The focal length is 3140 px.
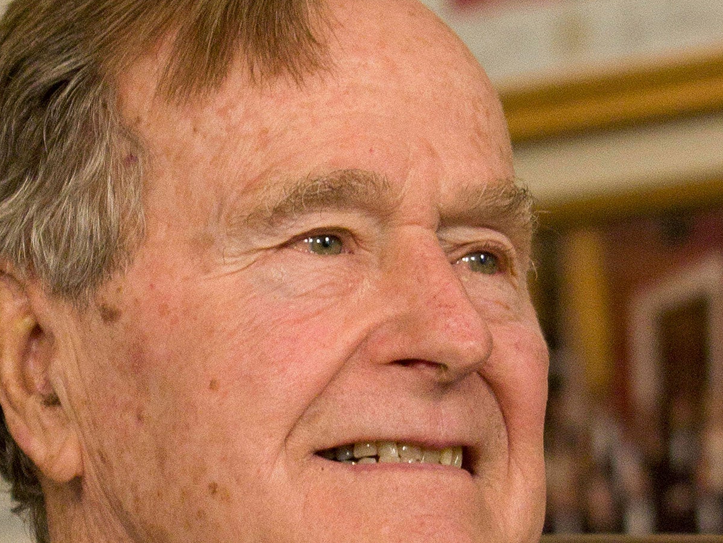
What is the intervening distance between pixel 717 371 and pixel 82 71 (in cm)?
173

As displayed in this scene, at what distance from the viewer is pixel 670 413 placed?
474 centimetres

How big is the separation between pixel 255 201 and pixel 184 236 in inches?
3.3

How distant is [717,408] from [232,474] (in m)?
1.94

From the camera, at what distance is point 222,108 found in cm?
302

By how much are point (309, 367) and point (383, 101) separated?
0.34 m

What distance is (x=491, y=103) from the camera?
10.8ft

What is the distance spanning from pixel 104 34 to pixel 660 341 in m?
1.78

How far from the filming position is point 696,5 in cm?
479

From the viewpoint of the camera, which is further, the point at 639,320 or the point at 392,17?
the point at 639,320

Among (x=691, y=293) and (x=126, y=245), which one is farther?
(x=691, y=293)

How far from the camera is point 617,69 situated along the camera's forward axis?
16.0 ft

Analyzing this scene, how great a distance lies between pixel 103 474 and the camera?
309 centimetres

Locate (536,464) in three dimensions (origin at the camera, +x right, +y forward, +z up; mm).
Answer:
(174, 3125, -192)

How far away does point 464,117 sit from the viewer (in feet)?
10.5

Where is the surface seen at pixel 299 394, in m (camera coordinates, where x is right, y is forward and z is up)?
(-0.06, 2.83, -0.11)

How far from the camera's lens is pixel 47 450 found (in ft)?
10.4

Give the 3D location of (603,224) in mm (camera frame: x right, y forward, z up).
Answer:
(378, 4914, 74)

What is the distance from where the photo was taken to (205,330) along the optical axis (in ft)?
9.57

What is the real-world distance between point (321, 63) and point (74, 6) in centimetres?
35

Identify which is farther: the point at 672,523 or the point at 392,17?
the point at 672,523
